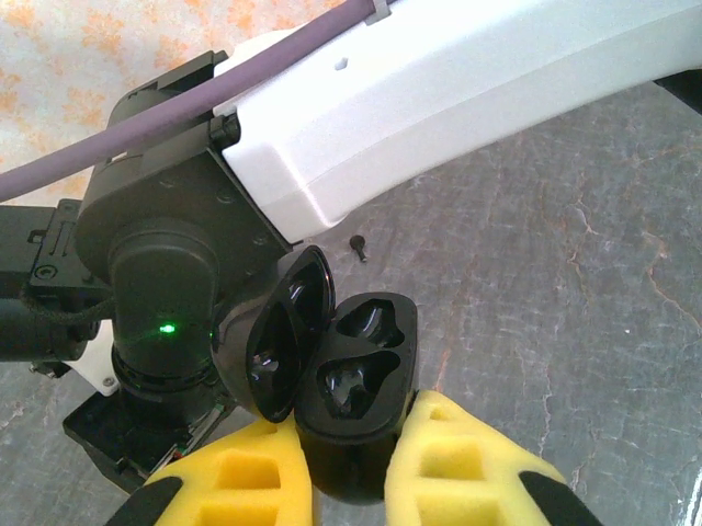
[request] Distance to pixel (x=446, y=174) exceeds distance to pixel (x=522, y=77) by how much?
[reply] 38.0 centimeters
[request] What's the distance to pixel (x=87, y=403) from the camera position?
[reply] 25.2 centimeters
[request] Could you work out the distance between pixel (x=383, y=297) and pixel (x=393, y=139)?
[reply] 5.9 centimeters
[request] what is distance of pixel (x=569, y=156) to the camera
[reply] 50.1 centimeters
